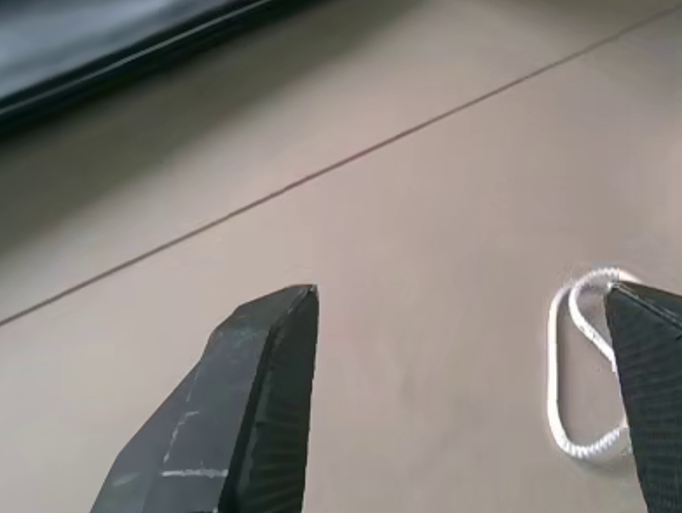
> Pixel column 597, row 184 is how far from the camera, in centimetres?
30.3cm
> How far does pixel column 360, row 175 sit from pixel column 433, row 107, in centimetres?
6.8cm
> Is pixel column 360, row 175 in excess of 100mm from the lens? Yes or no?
yes
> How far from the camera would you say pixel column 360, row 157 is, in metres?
0.289m
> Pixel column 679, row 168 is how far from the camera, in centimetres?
32.2cm
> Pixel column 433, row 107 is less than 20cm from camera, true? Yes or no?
no
